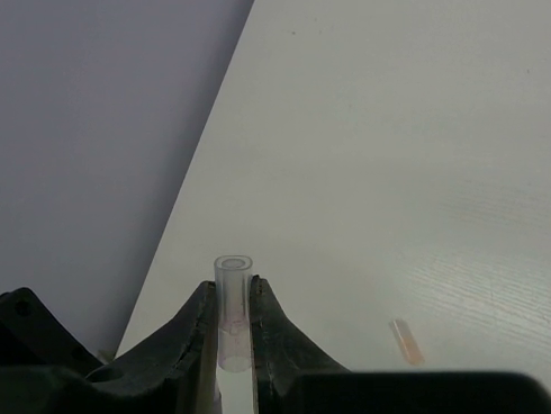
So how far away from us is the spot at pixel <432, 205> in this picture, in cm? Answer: 42.1 cm.
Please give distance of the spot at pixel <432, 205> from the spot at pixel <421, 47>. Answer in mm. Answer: 182 mm.
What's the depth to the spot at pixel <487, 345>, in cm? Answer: 34.9 cm.
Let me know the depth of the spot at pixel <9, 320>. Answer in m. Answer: 0.182 m.
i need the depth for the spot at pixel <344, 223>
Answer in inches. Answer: 18.9 in.
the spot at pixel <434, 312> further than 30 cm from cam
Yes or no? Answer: Yes.
